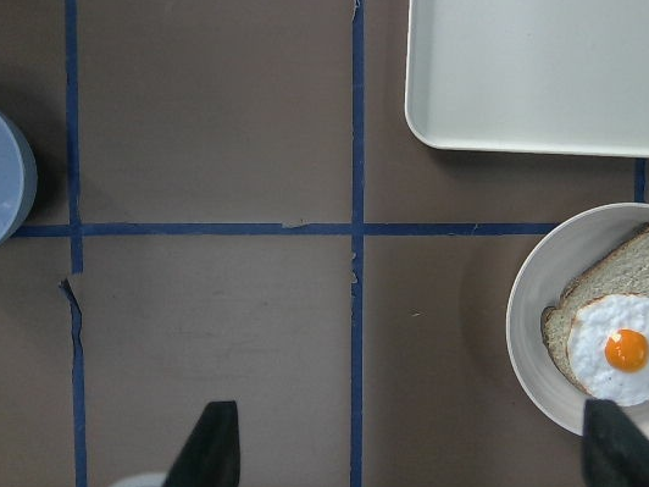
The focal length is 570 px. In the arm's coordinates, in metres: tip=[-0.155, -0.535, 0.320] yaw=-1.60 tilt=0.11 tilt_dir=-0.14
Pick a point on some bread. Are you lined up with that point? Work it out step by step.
Bread: at (647, 265)
Spot straight below the gripper: (375, 277)
Error right in the image ≈ 0.222 m
Error up in the image ≈ 0.008 m
Image right, in the arm's axes = (cos(yaw), sin(yaw)) = (cos(-1.60), sin(-1.60)) = (-0.029, -1.000)
Image up, in the arm's axes = (-sin(yaw), cos(yaw)) = (1.000, -0.029)
Move = error right × image right + error up × image up = 0.222 × (-0.029, -1.000) + 0.008 × (1.000, -0.029) = (0.002, -0.222) m
Target = tip + move = (-0.155, -0.535) + (0.002, -0.222) = (-0.153, -0.757) m
Distance to move = √(0.002² + (-0.222)²) = 0.222 m
Lined up (within 0.02 m)? 0.222 ≥ 0.02, so no
